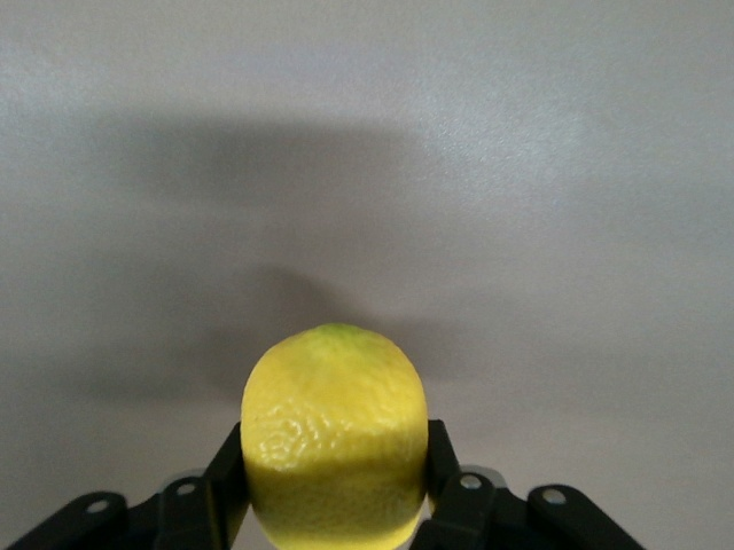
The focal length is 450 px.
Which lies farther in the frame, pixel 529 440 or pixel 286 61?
pixel 529 440

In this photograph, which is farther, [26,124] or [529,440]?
[529,440]

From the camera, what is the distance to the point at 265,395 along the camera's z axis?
5.14 inches

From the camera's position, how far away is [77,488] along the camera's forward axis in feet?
0.817

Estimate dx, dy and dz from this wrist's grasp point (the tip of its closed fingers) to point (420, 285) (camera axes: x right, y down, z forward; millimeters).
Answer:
(35, -55, 49)

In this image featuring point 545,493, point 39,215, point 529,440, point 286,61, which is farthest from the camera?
point 529,440

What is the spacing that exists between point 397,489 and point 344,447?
0.021 metres

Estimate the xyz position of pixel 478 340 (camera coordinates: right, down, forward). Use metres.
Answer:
(0.054, 0.032, 0.220)

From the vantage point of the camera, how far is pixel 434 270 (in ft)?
0.690

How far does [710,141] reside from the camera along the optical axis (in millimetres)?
192

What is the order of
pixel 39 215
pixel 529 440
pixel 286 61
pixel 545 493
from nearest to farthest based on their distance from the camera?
pixel 545 493 → pixel 286 61 → pixel 39 215 → pixel 529 440

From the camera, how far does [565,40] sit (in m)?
0.182

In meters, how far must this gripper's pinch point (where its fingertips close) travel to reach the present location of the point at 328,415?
0.046

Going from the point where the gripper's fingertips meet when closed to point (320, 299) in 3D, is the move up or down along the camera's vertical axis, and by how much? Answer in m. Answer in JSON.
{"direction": "up", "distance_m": 0.049}

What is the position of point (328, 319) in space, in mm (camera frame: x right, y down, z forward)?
(-20, 21, 218)

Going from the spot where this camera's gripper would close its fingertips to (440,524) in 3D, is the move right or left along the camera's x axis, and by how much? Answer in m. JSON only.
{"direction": "right", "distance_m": 0.025}

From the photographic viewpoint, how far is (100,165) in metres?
0.199

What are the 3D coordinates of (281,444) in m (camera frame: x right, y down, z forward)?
(-0.025, 0.047, 0.123)

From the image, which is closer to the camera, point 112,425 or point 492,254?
point 492,254

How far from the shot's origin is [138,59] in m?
0.187

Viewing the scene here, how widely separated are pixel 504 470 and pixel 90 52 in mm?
283

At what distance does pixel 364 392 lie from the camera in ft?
0.417

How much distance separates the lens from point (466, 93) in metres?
0.188

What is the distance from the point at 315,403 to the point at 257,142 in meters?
0.124

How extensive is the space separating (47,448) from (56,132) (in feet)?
0.558
